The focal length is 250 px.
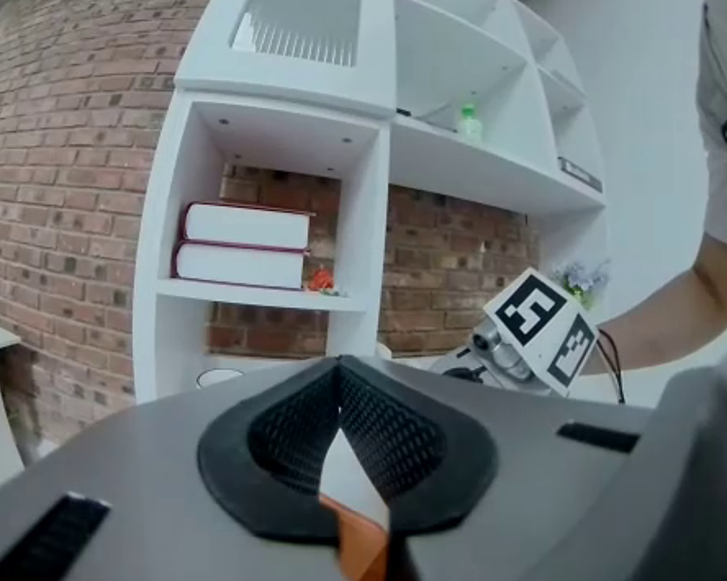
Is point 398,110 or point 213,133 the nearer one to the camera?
point 213,133

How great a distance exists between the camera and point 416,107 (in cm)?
54.9

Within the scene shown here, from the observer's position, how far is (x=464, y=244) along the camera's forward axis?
724 millimetres

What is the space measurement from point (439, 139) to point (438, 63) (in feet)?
1.154

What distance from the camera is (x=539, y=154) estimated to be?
0.443 meters

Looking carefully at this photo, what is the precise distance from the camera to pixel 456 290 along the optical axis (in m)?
0.731

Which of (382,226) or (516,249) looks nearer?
(382,226)

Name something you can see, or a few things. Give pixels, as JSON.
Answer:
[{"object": "box", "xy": [365, 550]}]

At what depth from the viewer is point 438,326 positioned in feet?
2.377

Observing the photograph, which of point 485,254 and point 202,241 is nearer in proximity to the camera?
point 202,241

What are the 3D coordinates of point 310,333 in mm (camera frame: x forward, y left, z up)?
(605, 129, -107)

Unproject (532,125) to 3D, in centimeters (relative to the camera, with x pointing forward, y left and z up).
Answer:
(44.0, -41.1, 36.0)

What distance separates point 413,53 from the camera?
42.2 centimetres

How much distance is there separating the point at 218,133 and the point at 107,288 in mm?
499

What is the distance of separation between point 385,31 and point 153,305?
50.4 cm

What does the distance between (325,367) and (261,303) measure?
0.197 meters

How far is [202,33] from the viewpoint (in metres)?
0.174

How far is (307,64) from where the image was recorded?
228mm
